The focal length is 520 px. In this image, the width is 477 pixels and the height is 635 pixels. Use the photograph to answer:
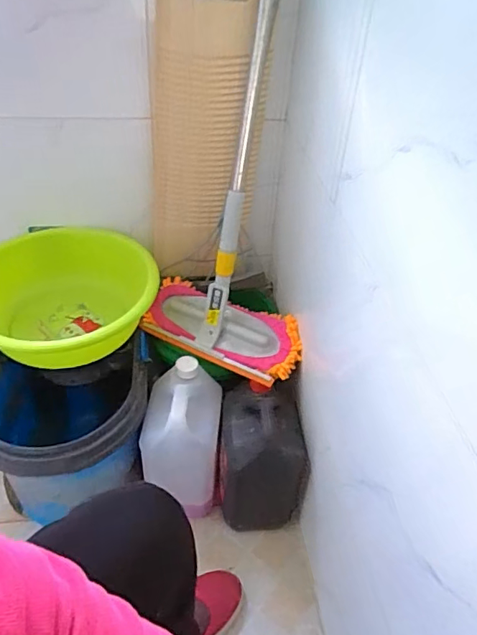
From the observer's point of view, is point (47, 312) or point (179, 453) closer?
point (179, 453)

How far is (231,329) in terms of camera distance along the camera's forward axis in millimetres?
959

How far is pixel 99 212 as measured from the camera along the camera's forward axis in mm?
1081

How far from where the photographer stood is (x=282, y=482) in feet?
2.853

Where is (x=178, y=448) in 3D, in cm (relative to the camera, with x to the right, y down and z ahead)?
(-10.1, 21.8, 86.2)

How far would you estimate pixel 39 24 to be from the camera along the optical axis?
0.821 m

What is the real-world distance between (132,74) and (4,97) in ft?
0.781

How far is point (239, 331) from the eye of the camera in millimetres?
956

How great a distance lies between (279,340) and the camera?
0.930 metres

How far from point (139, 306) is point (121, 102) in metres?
0.355

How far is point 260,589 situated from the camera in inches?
35.23

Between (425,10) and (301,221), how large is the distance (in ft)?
1.329

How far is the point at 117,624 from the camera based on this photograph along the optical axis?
0.919 feet

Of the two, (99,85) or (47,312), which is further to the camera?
(47,312)

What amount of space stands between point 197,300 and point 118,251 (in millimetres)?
178

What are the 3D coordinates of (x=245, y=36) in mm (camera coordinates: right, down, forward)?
(10, -438, 805)

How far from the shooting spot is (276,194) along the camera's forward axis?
1.031 metres

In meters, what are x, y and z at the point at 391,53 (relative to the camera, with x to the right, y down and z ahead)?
(0.236, -0.411, 0.811)

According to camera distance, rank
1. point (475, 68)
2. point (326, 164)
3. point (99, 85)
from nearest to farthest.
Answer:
1. point (475, 68)
2. point (99, 85)
3. point (326, 164)

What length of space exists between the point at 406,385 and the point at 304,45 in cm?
59.4

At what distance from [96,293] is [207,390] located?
0.297m

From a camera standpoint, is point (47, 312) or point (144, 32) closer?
point (144, 32)

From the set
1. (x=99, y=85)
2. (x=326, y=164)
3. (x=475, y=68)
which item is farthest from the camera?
(x=326, y=164)
